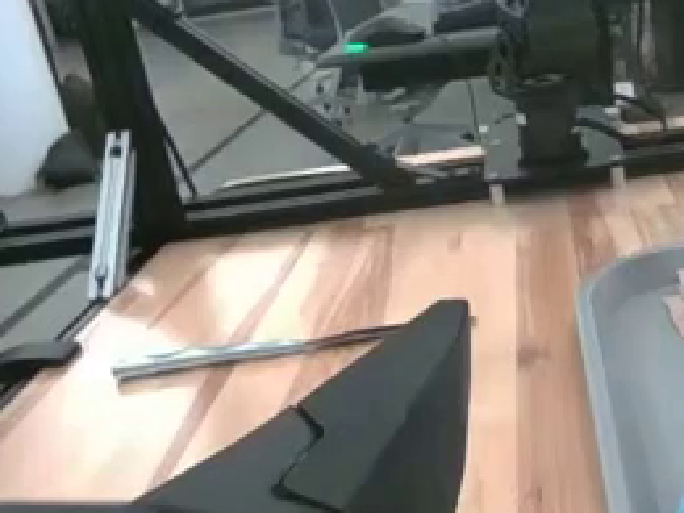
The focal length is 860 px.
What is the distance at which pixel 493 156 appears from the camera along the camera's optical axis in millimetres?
783

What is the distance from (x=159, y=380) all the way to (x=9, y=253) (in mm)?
337

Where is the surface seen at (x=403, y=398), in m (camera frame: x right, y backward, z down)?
(0.006, -0.077, 0.012)

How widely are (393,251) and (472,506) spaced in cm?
33.3

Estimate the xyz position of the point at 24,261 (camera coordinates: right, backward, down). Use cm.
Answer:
(-27.6, -85.0, 0.2)

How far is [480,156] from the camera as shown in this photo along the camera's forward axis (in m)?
0.811

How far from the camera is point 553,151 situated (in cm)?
73.8

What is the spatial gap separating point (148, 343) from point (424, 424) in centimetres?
57.4

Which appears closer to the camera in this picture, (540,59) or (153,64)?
(540,59)

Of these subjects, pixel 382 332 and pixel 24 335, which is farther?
pixel 24 335

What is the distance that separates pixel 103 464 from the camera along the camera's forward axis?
0.503 m

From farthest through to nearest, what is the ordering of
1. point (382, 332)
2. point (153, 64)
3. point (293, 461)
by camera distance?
point (153, 64)
point (382, 332)
point (293, 461)

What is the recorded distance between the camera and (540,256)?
616 mm

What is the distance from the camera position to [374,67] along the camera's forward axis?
1.289 meters

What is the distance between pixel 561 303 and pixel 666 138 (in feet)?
0.949

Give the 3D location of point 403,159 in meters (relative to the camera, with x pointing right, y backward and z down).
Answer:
(0.062, -0.840, -0.095)

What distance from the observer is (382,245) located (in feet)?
2.349

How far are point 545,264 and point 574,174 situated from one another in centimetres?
15.5

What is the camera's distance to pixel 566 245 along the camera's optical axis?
0.624 meters

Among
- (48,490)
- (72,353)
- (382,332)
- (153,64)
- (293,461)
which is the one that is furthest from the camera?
(153,64)

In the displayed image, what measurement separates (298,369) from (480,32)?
85.1 cm

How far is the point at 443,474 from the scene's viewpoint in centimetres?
9.0

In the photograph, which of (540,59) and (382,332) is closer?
(382,332)
